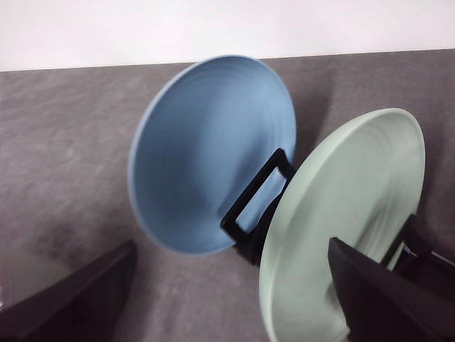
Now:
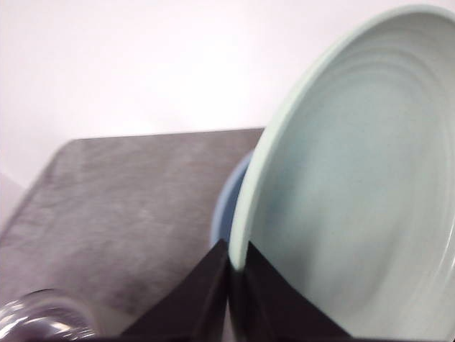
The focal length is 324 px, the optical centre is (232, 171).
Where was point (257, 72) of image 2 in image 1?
out of view
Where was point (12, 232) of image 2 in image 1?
out of view
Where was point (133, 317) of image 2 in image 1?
[57, 262]
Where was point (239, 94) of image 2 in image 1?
[175, 19]
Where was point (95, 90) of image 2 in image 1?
[8, 11]
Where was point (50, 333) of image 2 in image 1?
out of view
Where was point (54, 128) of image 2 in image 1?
out of view
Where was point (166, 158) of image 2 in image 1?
[96, 94]
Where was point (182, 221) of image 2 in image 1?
[112, 161]
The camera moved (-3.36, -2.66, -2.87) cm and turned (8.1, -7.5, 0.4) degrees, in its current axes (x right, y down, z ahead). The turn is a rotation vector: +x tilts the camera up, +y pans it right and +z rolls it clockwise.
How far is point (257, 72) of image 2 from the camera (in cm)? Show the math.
In image 1: out of view, so can't triangulate
Depth ≈ 52.2 cm
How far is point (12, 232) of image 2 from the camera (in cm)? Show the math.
In image 1: out of view, so can't triangulate
Depth ≈ 76.1 cm
